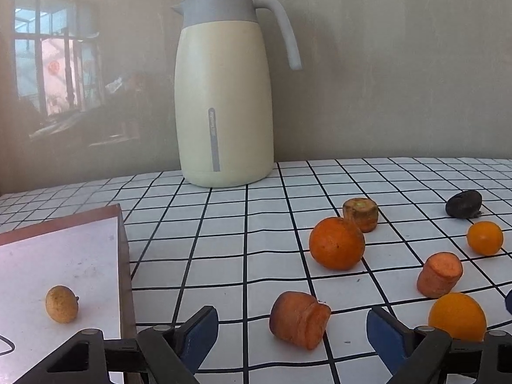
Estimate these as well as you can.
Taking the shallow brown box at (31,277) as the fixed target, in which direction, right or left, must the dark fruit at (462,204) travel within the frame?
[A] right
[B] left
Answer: B
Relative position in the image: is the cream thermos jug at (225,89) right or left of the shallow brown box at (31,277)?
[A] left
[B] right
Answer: B
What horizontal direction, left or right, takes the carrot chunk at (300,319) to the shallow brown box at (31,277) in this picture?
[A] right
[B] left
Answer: B
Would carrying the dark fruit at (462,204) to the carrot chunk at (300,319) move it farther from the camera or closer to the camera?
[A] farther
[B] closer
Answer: B
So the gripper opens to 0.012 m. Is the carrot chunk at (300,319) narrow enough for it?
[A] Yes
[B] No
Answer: B
